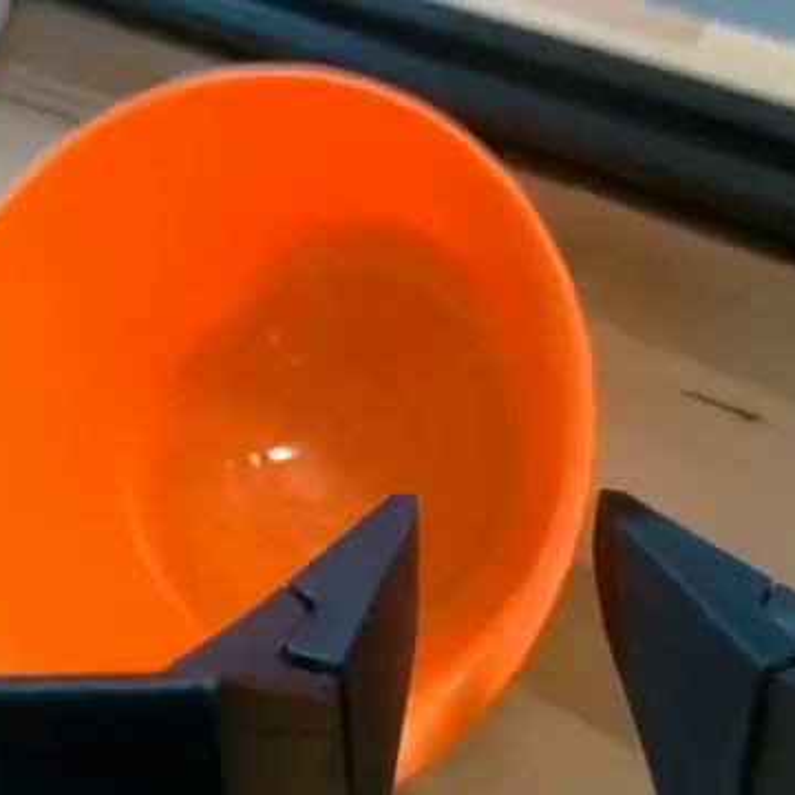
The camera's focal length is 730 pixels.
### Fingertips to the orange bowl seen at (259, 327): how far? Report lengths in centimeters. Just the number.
8.8

